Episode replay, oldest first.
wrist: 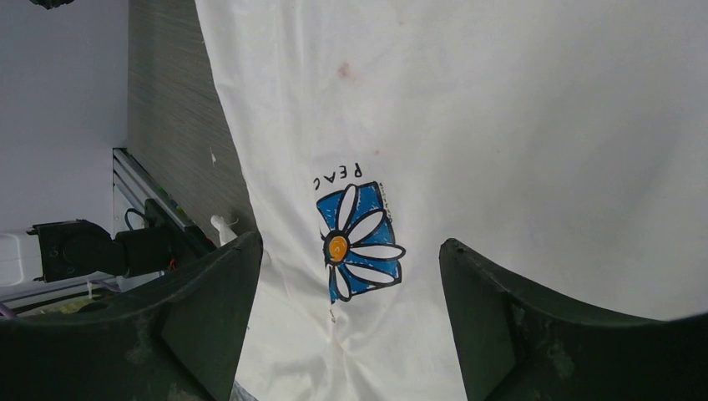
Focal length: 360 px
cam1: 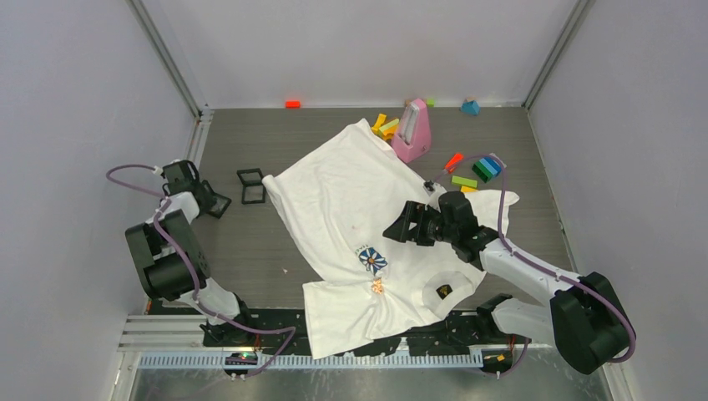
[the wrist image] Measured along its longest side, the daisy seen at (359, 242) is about 7.0 centimeters.
